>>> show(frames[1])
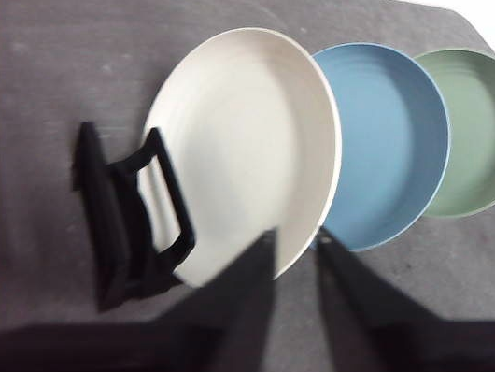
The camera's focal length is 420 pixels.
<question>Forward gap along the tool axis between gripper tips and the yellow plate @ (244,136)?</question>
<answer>225 mm</answer>
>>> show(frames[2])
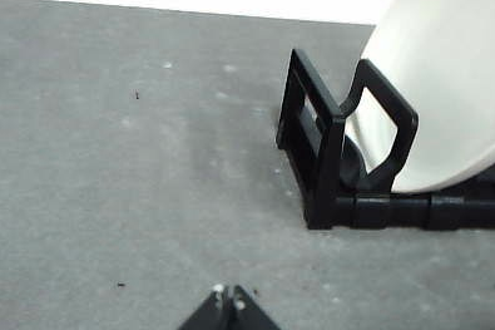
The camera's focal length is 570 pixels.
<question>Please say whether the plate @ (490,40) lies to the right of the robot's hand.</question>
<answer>yes</answer>
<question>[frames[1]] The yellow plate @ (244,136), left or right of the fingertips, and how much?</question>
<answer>left by 44 mm</answer>
